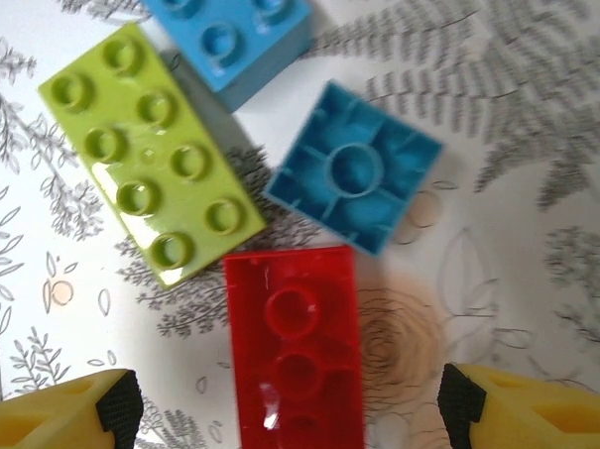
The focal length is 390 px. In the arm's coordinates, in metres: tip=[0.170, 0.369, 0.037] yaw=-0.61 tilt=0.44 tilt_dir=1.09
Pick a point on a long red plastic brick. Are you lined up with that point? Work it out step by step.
Long red plastic brick: pixel (299, 367)
Where the gripper would land: (291, 379)
Gap right in the image ≈ 0.003 m
Gap up in the image ≈ 0.003 m
Image right, in the arm's axes = (cos(yaw), sin(yaw)) = (cos(-0.61), sin(-0.61)) = (0.820, -0.573)
Image up, in the arm's axes = (-sin(yaw), cos(yaw)) = (0.573, 0.820)
Move = gap right × image right + gap up × image up = 0.003 × (0.820, -0.573) + 0.003 × (0.573, 0.820) = (0.004, 0.001) m
Goal = tip + move = (0.170, 0.369) + (0.004, 0.001) = (0.174, 0.370) m
Distance to move = √(0.004² + 0.001²) = 0.004 m
Lined up (within 0.02 m)? 0.004 < 0.02, so yes
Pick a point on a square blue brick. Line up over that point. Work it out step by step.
Square blue brick: pixel (355, 168)
Where the gripper would land: (291, 379)
Gap right in the image ≈ 0.018 m
Gap up in the image ≈ 0.053 m
Image right, in the arm's axes = (cos(yaw), sin(yaw)) = (cos(-0.61), sin(-0.61)) = (0.820, -0.573)
Image up, in the arm's axes = (-sin(yaw), cos(yaw)) = (0.573, 0.820)
Move = gap right × image right + gap up × image up = 0.018 × (0.820, -0.573) + 0.053 × (0.573, 0.820) = (0.045, 0.033) m
Goal = tip + move = (0.170, 0.369) + (0.045, 0.033) = (0.215, 0.402) m
Distance to move = √(0.045² + 0.033²) = 0.056 m
Already lined up (within 0.02 m)? 0.056 ≥ 0.02, so no
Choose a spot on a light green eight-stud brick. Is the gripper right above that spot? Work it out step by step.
Light green eight-stud brick: pixel (149, 154)
Where the gripper would land: (291, 379)
Gap right in the image ≈ -0.036 m
Gap up in the image ≈ 0.058 m
Image right, in the arm's axes = (cos(yaw), sin(yaw)) = (cos(-0.61), sin(-0.61)) = (0.820, -0.573)
Image up, in the arm's axes = (-sin(yaw), cos(yaw)) = (0.573, 0.820)
Move = gap right × image right + gap up × image up = -0.036 × (0.820, -0.573) + 0.058 × (0.573, 0.820) = (0.004, 0.068) m
Goal = tip + move = (0.170, 0.369) + (0.004, 0.068) = (0.174, 0.437) m
Distance to move = √(0.004² + 0.068²) = 0.068 m
Lined up (within 0.02 m)? 0.068 ≥ 0.02, so no
